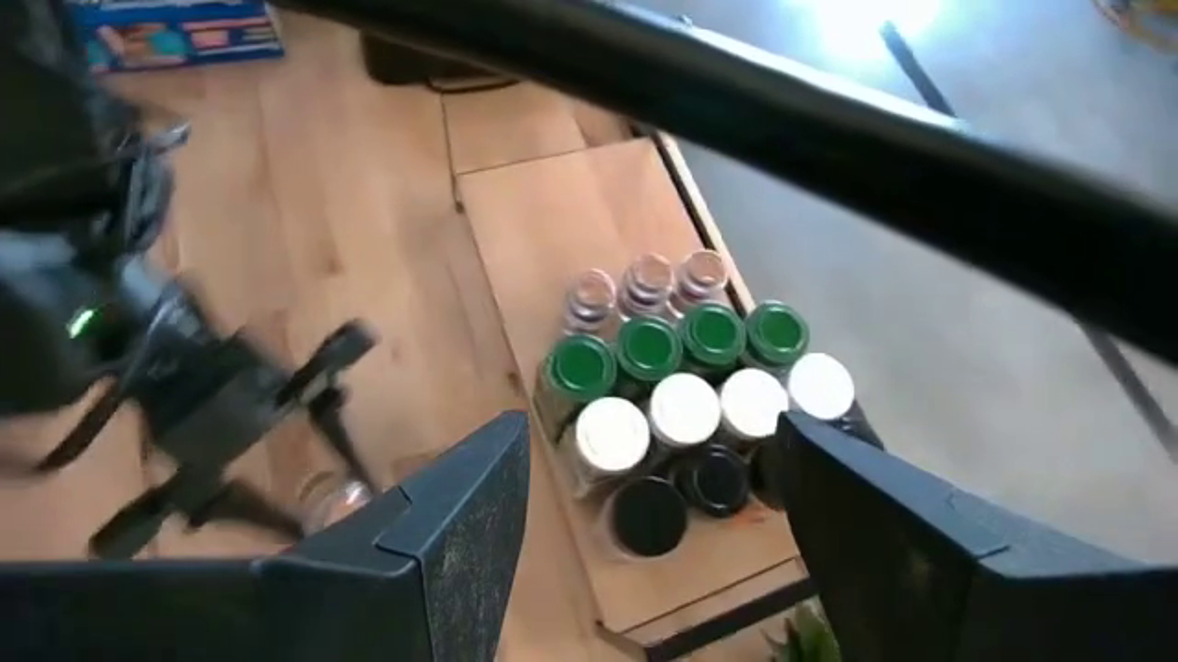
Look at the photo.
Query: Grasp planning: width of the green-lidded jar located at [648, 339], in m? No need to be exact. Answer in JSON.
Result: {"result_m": 0.04}
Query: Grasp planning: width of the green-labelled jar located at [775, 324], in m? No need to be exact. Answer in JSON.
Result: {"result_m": 0.04}
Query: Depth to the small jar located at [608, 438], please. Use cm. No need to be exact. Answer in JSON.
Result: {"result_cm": 35}
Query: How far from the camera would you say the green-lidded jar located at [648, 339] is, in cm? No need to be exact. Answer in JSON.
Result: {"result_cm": 38}
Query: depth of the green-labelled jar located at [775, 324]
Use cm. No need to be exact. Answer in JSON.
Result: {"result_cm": 40}
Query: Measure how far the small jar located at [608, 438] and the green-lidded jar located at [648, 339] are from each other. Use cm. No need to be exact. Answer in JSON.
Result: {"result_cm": 7}
